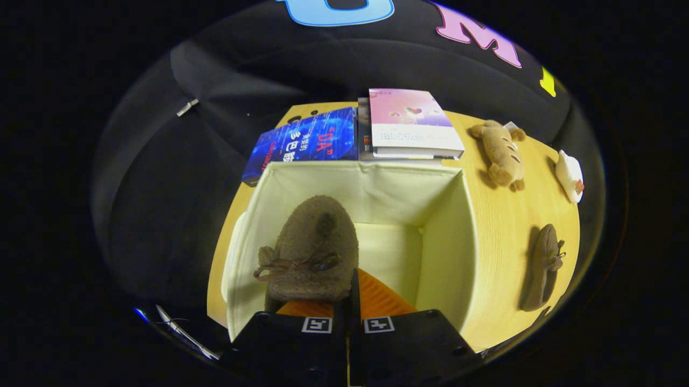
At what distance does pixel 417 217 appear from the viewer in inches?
9.46

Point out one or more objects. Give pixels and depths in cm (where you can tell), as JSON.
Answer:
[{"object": "open storage box", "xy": [447, 225], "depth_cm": 16.7}, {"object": "table", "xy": [500, 225]}]

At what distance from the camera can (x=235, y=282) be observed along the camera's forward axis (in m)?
0.111

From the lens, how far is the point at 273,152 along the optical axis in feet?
1.139

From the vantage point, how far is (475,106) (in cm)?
42.6

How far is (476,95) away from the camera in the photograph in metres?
0.382

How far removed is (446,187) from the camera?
16.2 cm

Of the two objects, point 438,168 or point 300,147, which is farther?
point 300,147

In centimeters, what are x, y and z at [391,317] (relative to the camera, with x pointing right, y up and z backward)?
(2.0, -6.4, -6.5)

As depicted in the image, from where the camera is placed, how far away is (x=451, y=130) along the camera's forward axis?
260 millimetres

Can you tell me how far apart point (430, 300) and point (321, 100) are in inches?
28.98

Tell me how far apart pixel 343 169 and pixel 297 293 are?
128mm

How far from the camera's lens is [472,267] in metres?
0.102

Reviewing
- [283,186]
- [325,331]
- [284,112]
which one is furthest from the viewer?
[284,112]

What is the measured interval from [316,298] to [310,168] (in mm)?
133

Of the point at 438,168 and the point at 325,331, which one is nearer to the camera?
the point at 325,331

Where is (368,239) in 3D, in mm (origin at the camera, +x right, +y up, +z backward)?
(32, -72, -277)

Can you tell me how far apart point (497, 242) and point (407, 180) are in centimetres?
26.8
